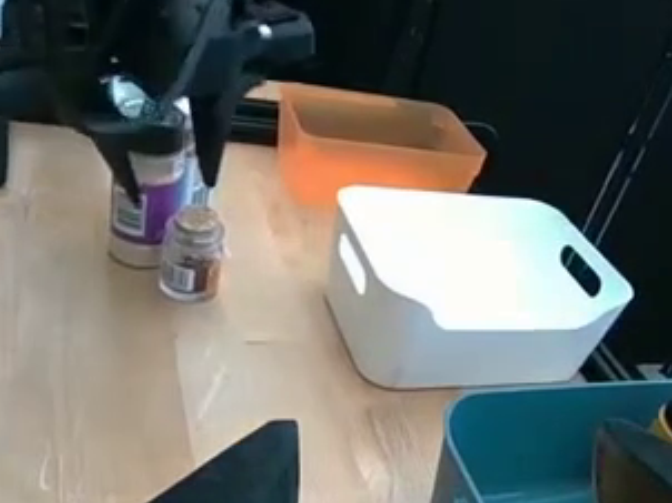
Input: On which side should I place a label so it sits over the spice jar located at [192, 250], right or left?
Output: Left.
Input: If you read the photo like a line of English text, does the spice jar come after or before the middle?
Output: Before.
